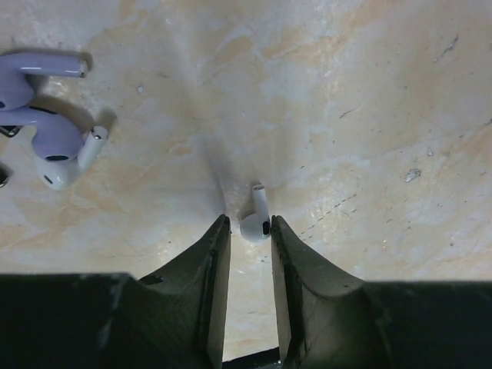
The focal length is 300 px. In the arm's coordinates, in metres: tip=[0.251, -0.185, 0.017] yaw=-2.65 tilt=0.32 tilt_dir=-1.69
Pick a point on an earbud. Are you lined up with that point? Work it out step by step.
Earbud: at (255, 226)
Where the gripper would land: (251, 223)
Gap right in the image ≈ 0.001 m
Gap up in the image ≈ 0.000 m
Image right, in the arm's axes = (cos(yaw), sin(yaw)) = (cos(-2.65), sin(-2.65)) = (-0.882, -0.472)
Image up, in the arm's axes = (-sin(yaw), cos(yaw)) = (0.472, -0.882)
Move = gap right · image right + gap up · image up = 0.001 · (-0.882, -0.472) + 0.000 · (0.472, -0.882) = (-0.001, 0.000) m
Target = tip + move = (0.251, -0.185) + (-0.001, 0.000) = (0.250, -0.185) m
Length of the move = √((-0.001)² + 0.000²) = 0.001 m
Lined up (within 0.02 m)? 0.001 < 0.02, so yes
